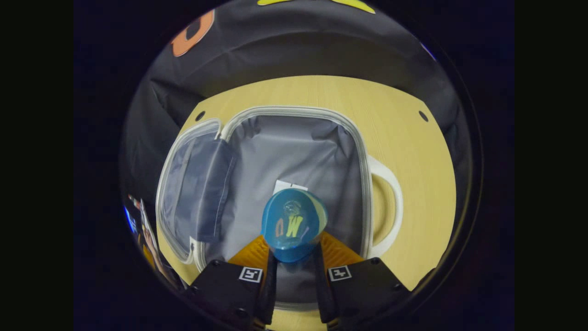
- So which is further, the point at <320, 274> or the point at <403, 260>?
- The point at <403, 260>, I'd say.
- How far back from the lens is the point at <399, 268> in centimetres? A rough figure will do.
- Its depth is about 16 cm.
- Could you estimate how far the point at <399, 156> is from the camera in centimetres? A rough figure will do.
- About 24 cm.
- Camera-to-point at <395, 255> range in centimetres? A rough figure will do.
- Approximately 18 cm.
- Please compute the straight-line distance between the point at <399, 268> and the point at <385, 116>. [centimetres] A rough figure will do.
- It comes to 37 cm.
